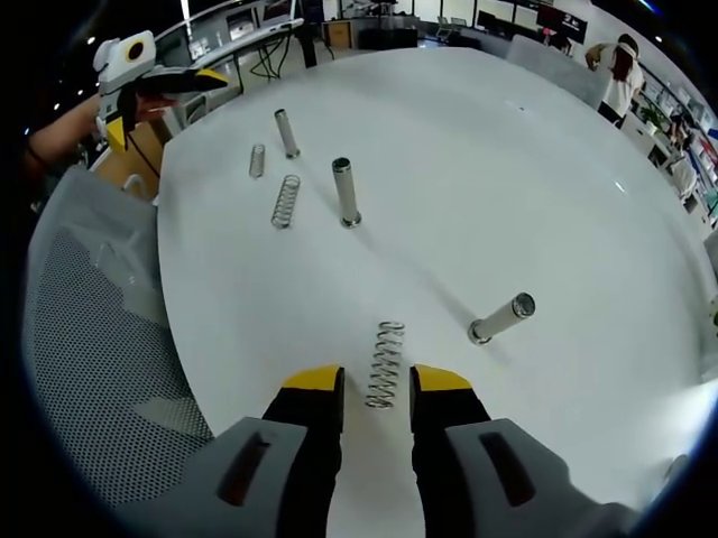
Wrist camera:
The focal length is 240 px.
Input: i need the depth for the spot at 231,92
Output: Roughly 1.444 m from the viewpoint.
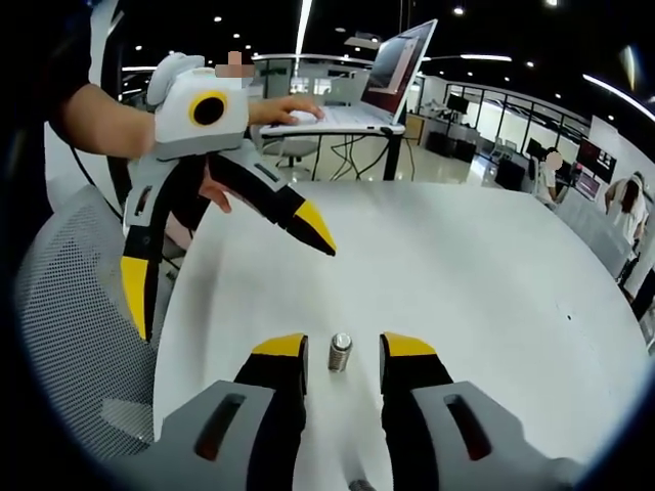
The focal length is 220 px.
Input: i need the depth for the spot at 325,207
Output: Roughly 0.393 m from the viewpoint.
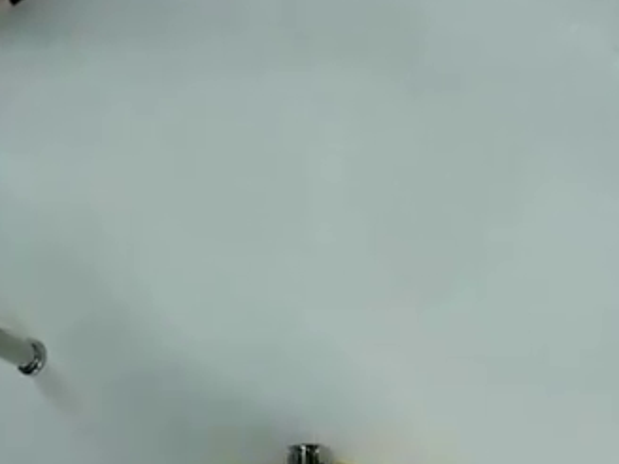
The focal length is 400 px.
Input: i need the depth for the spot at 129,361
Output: Roughly 0.138 m from the viewpoint.
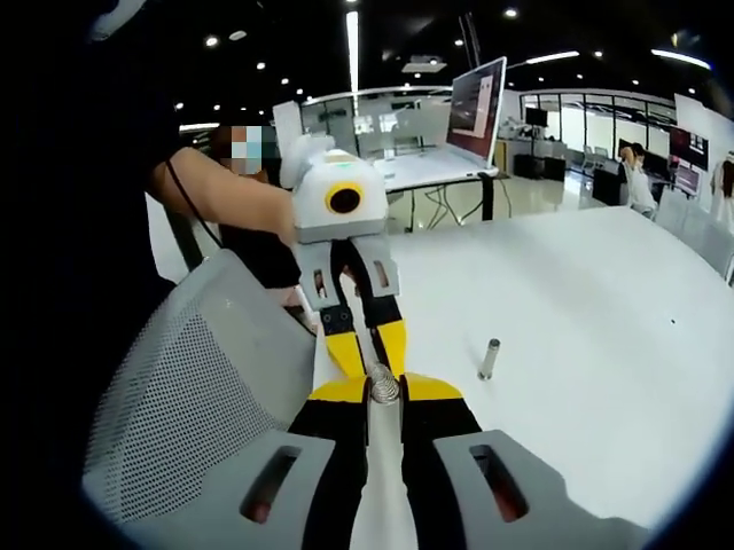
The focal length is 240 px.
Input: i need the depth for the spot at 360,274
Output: Roughly 0.202 m from the viewpoint.
